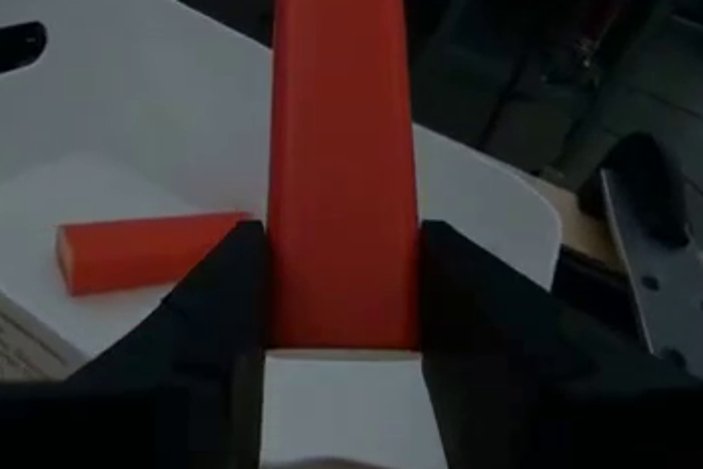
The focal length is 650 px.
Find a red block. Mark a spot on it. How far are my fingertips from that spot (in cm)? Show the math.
Where the fingertips would meet: at (348, 258), depth ≈ 11.0 cm
Red block: at (340, 140), depth ≈ 10.7 cm
Forward = object depth - fingertip depth = 10.7 - 11.0 = -0.3 cm
Right of the fingertips ≈ -0.2 cm
Down from the fingertips ≈ -2.0 cm
Total distance = √(forward² + right² + down²) = √((-0.3)² + (-0.2)² + (-2.0)²) = 2.0 cm
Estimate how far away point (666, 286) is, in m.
0.297
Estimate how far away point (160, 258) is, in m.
0.223
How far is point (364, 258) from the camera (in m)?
0.098
